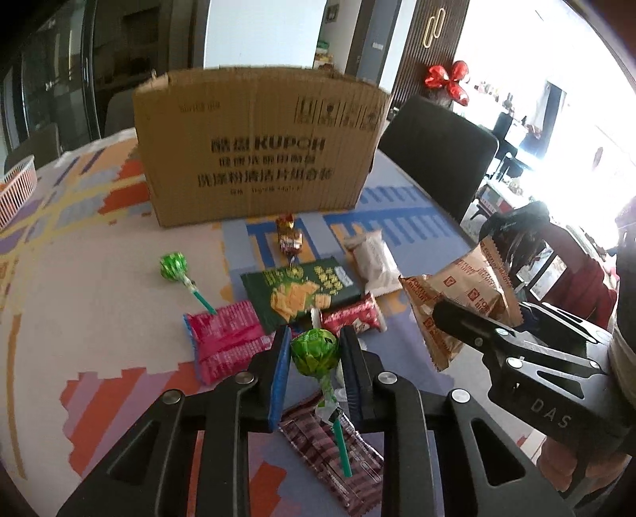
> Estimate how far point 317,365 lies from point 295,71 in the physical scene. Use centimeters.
approx 33.8 cm
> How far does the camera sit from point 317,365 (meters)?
0.108 m or so.
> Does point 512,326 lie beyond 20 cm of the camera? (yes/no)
No.
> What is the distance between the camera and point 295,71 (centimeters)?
Point 295,71 sits about 24.5 cm away.
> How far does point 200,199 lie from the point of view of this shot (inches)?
8.5 in or so.
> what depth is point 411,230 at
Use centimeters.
Depth: 29.2 cm.
